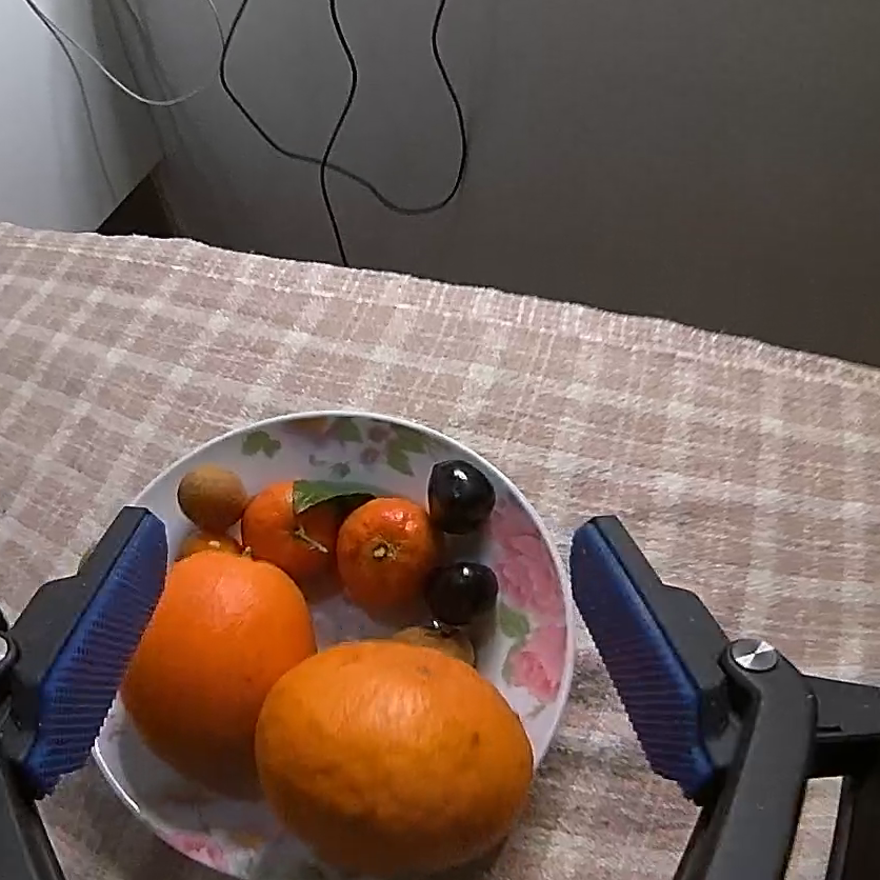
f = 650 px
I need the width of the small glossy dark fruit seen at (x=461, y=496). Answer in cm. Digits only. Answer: 2.3
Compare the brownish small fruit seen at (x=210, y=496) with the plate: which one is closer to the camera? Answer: plate
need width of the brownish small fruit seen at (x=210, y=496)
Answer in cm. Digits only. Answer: 2.6
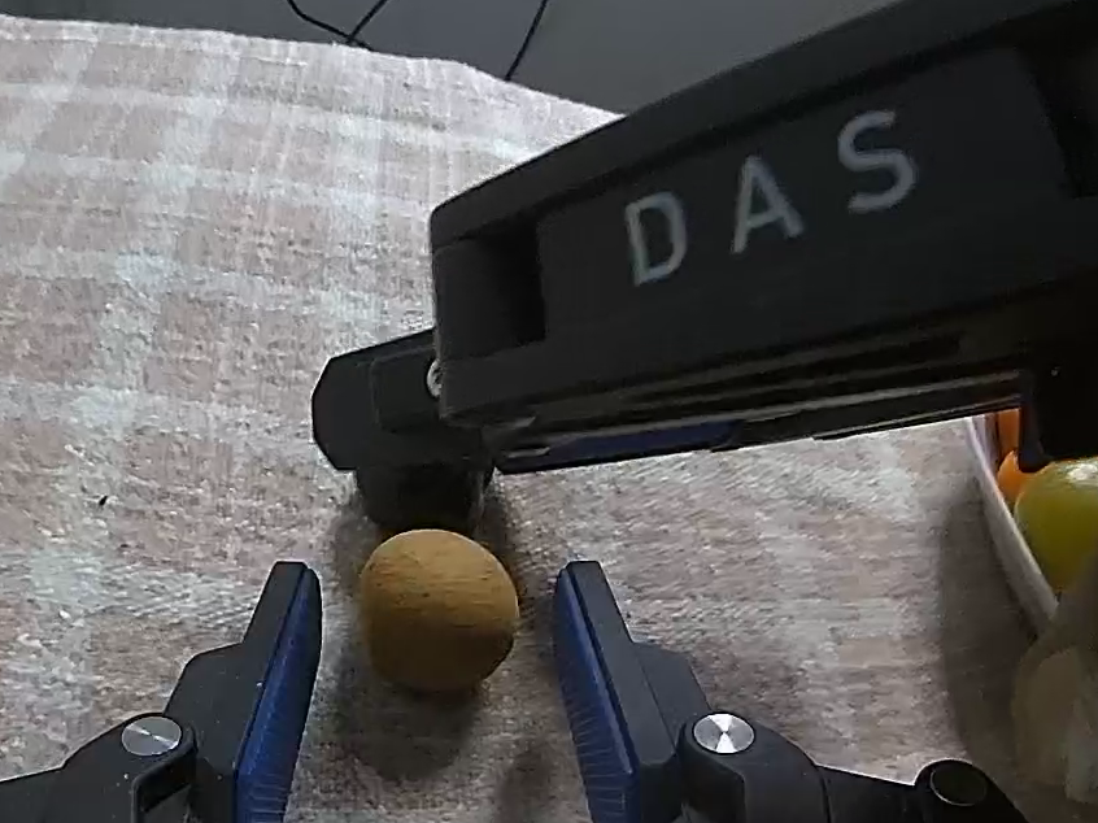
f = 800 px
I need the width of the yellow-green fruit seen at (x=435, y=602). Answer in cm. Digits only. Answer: 2.5
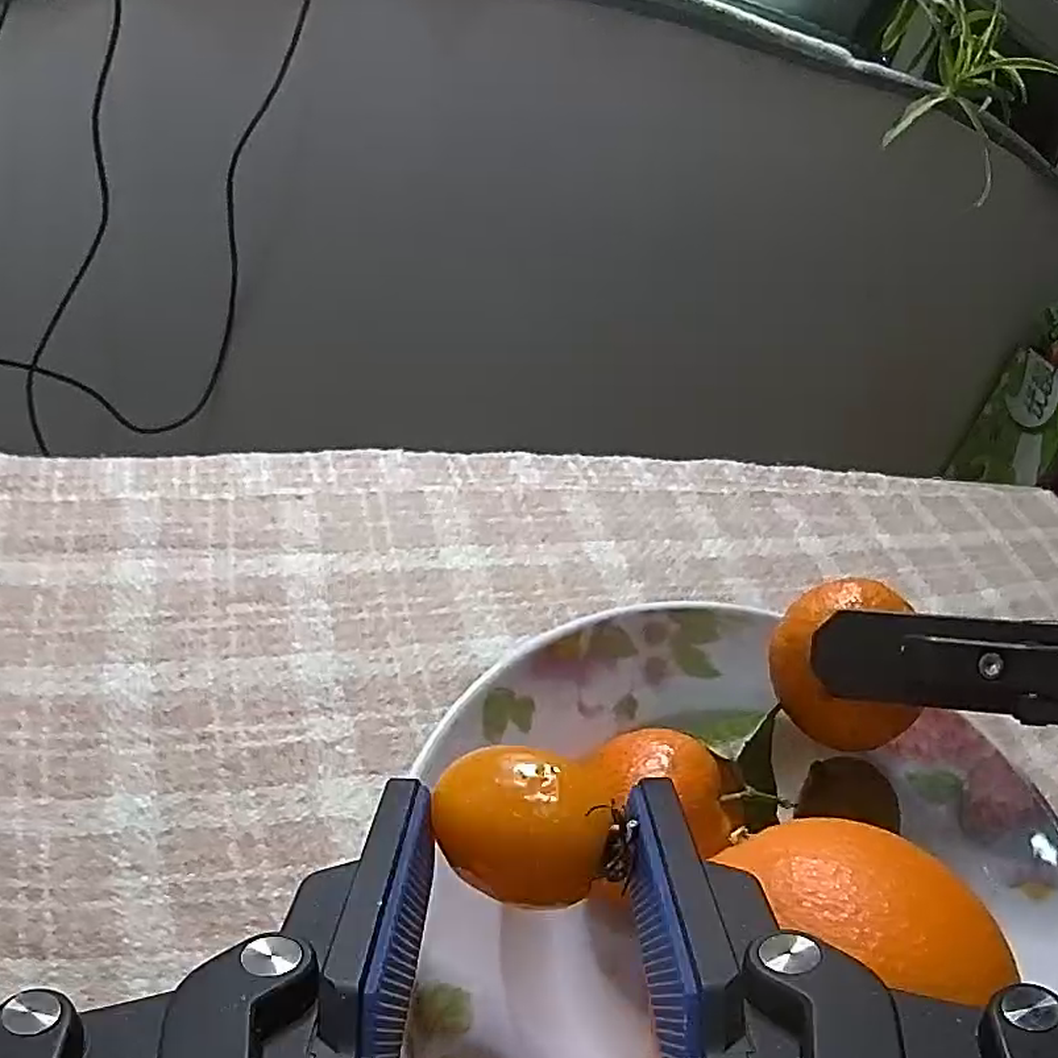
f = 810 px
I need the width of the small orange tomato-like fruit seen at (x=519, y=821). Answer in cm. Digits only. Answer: 2.6
